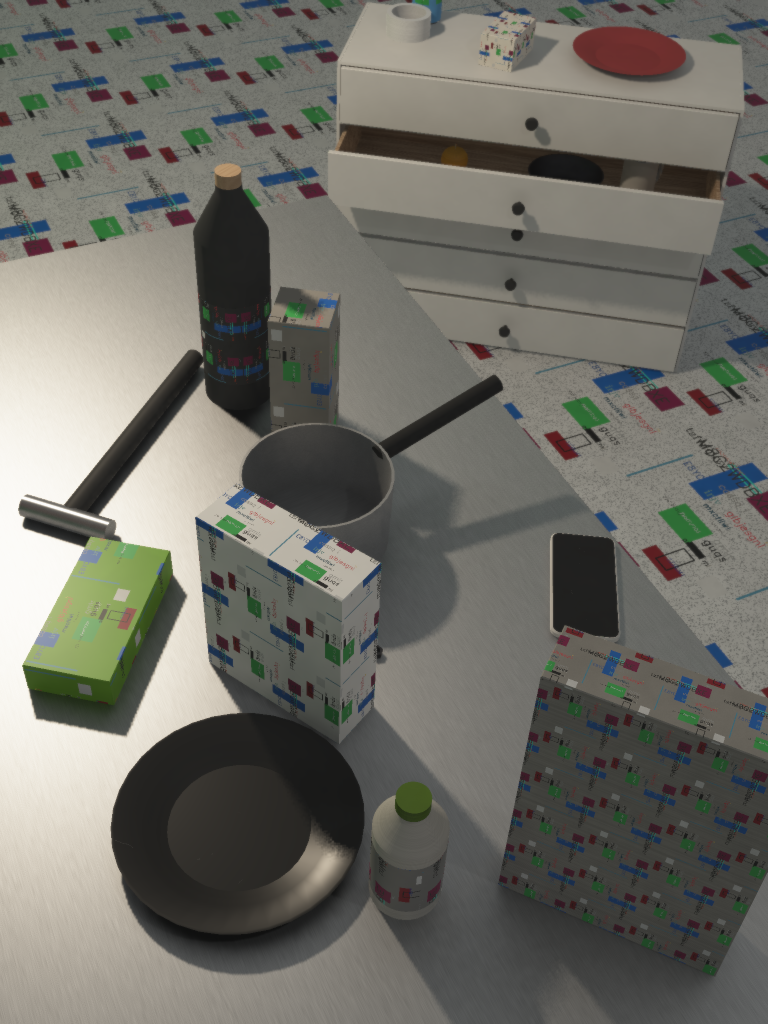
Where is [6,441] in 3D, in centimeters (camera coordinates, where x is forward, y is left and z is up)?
(150.2, 46.1, 8.6)

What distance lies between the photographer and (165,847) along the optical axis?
3.645 ft

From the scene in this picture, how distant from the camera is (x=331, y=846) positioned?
3.643 ft

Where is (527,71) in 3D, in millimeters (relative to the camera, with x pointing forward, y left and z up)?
(2592, -303, 929)

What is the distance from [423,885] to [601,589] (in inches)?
17.38

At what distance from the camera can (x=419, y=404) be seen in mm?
1583

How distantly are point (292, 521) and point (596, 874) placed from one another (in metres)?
0.41

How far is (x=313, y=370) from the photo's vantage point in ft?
4.66

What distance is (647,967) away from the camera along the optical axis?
105.3cm

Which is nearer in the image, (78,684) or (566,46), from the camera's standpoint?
(78,684)

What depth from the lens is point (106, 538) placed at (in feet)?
4.52

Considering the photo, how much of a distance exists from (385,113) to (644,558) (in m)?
1.10

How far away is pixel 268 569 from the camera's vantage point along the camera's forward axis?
3.603 ft

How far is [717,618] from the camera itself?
2.41m

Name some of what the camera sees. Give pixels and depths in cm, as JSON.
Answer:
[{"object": "box", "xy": [289, 610], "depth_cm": 111.7}]

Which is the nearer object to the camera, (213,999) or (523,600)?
(213,999)

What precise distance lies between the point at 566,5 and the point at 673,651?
3.82 meters
